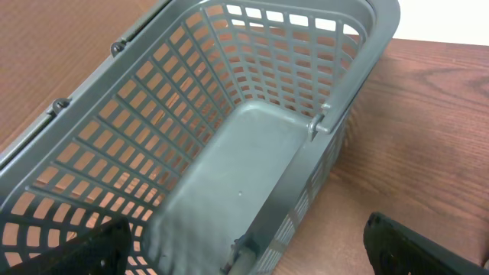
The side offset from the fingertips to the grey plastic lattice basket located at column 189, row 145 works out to 10.5 centimetres left.
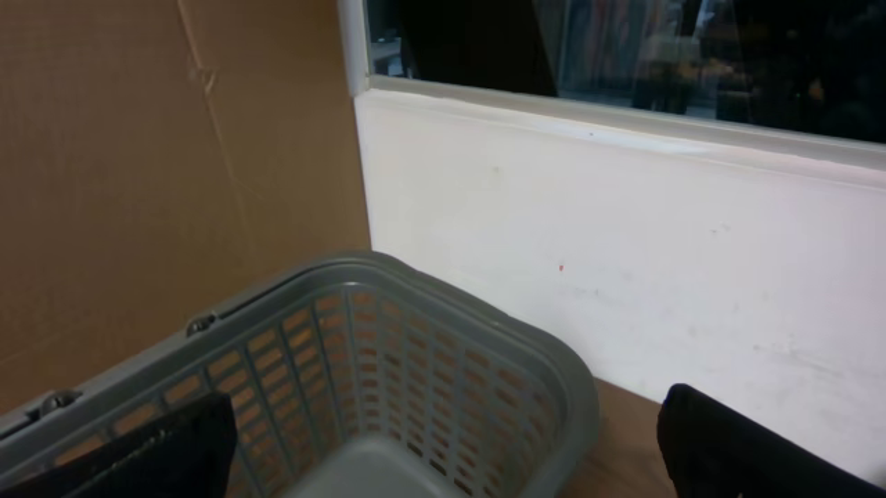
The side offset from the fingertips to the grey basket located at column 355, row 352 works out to 9.8 centimetres left.
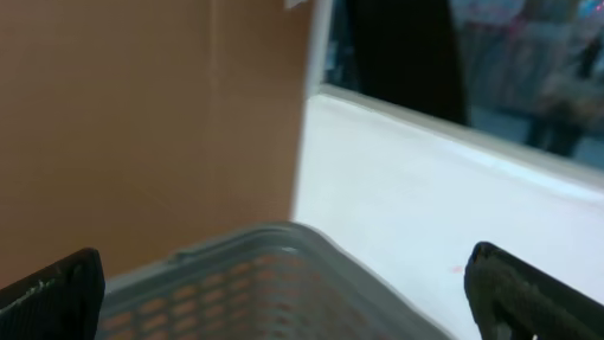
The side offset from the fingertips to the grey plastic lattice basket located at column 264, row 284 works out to 2.6 centimetres left.
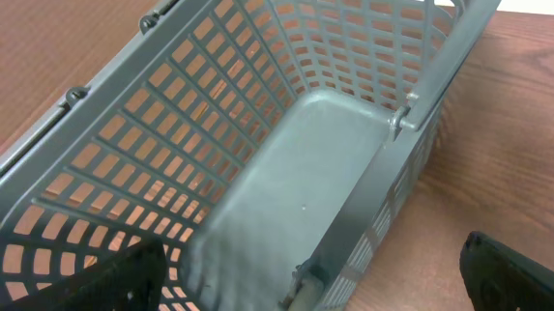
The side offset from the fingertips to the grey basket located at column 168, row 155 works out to 17.4 centimetres left.
